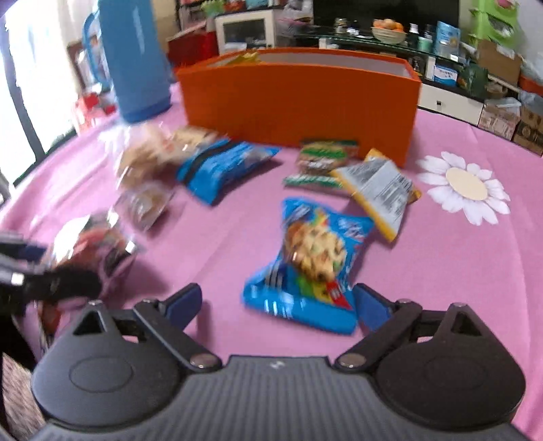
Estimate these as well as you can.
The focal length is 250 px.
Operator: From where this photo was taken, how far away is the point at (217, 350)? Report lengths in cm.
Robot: The depth is 13.3 cm.
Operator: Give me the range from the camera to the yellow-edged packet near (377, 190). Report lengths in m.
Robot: About 0.183 m from the camera.
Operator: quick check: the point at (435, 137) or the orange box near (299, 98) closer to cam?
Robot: The nearer one is the orange box near (299, 98).
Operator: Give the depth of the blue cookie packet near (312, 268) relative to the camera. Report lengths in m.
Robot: Somewhere near 0.141 m.
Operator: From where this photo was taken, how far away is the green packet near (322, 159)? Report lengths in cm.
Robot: Roughly 23.0 cm.
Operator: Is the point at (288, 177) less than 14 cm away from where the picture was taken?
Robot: no
